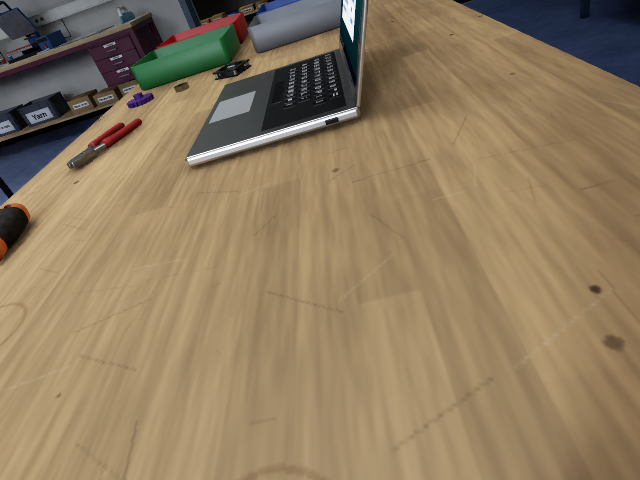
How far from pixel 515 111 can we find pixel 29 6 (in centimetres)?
601.6

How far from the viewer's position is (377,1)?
1.17m

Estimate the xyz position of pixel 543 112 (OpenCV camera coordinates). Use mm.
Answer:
(207, -118, 413)

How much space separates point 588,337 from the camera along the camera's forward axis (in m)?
0.22

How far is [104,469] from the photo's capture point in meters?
0.24

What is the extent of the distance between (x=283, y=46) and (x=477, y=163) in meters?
0.80

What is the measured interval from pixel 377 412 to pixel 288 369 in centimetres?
6.0

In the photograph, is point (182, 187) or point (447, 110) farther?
point (182, 187)

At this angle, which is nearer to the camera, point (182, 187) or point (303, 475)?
point (303, 475)

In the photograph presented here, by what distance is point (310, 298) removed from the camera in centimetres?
29.8

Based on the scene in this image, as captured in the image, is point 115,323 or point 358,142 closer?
point 115,323

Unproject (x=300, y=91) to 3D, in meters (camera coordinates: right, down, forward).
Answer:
(-0.028, -0.212, 0.637)

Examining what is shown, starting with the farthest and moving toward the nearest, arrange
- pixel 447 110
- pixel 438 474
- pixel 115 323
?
1. pixel 447 110
2. pixel 115 323
3. pixel 438 474

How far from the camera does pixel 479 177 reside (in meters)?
0.36

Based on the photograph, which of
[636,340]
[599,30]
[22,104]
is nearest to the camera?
[636,340]

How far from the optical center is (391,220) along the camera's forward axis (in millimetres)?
344

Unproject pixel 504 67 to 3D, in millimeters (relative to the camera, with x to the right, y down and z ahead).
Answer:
(220, -205, 531)

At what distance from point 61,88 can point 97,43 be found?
4.230ft

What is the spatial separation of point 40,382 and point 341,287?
0.719 ft

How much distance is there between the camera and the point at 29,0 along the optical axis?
4795 mm

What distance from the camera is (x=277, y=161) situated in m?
0.50

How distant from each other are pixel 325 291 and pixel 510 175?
0.569 feet

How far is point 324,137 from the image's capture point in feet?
1.70
